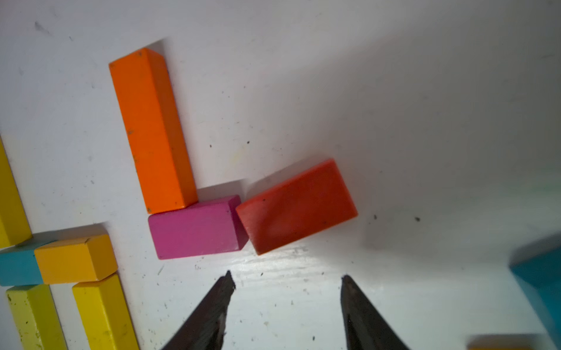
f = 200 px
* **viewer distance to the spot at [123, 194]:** 14.6 cm.
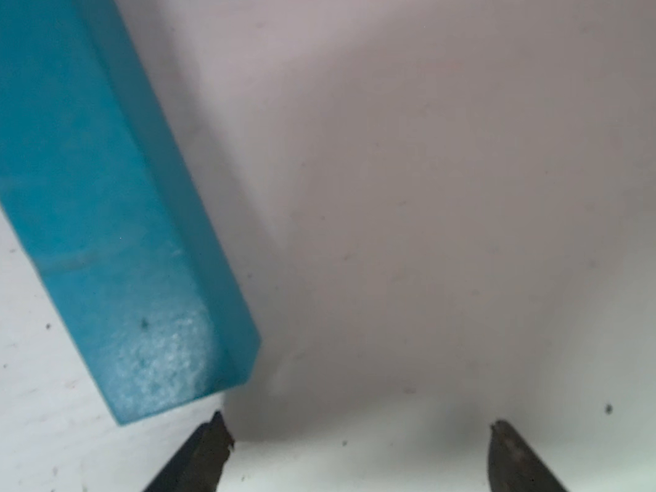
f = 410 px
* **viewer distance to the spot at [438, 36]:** 7.6 cm.
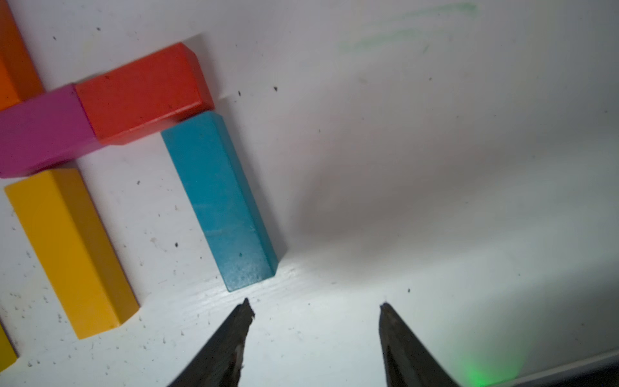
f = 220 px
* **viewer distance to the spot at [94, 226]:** 12.7 cm.
